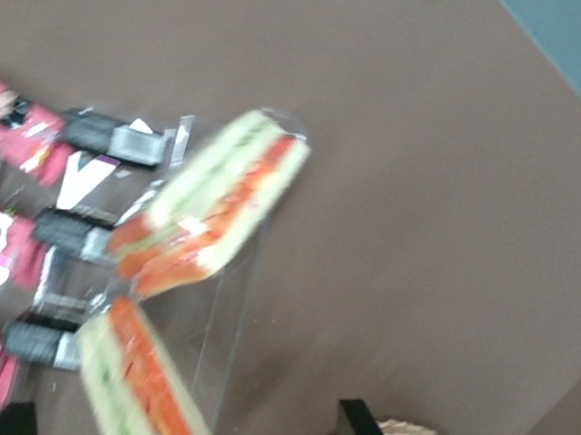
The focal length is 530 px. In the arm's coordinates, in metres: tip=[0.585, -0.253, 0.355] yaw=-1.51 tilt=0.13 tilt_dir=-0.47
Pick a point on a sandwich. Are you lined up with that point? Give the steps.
Sandwich: at (210, 205)
Spot straight below the gripper: (193, 276)
Offset right in the image ≈ 0.011 m
Offset up in the image ≈ 0.062 m
Image right, in the arm's axes = (cos(yaw), sin(yaw)) = (cos(-1.51), sin(-1.51)) = (0.061, -0.998)
Image up, in the arm's axes = (-sin(yaw), cos(yaw)) = (0.998, 0.061)
Move = offset right × image right + offset up × image up = 0.011 × (0.061, -0.998) + 0.062 × (0.998, 0.061) = (0.063, -0.007) m
New position = tip + move = (0.585, -0.253) + (0.063, -0.007) = (0.648, -0.260) m
Length of the move = √(0.063² + (-0.007)²) = 0.063 m
Lined up (within 0.02 m)? 0.063 ≥ 0.02, so no
